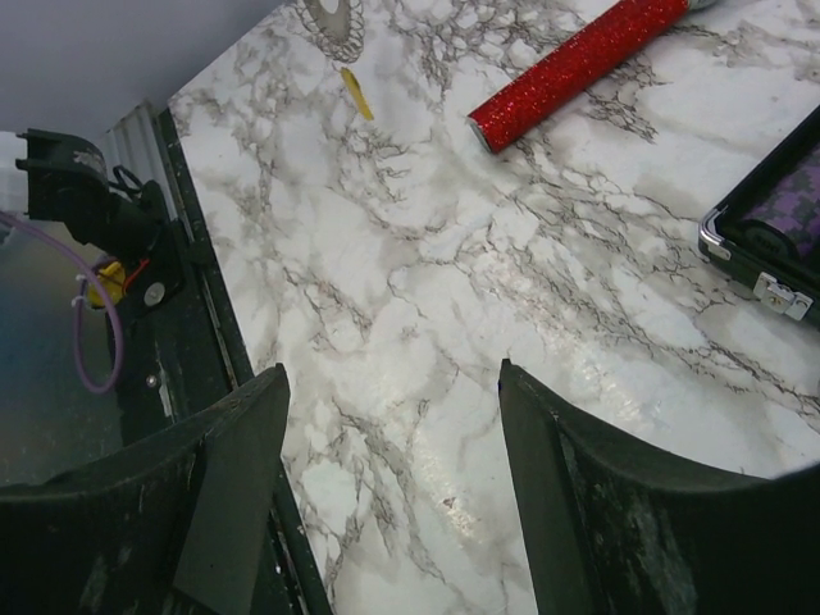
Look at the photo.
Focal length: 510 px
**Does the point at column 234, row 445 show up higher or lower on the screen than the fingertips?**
lower

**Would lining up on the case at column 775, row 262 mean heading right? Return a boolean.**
true

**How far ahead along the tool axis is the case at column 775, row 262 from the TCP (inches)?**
4.5 in

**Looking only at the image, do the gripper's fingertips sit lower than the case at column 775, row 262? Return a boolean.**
true

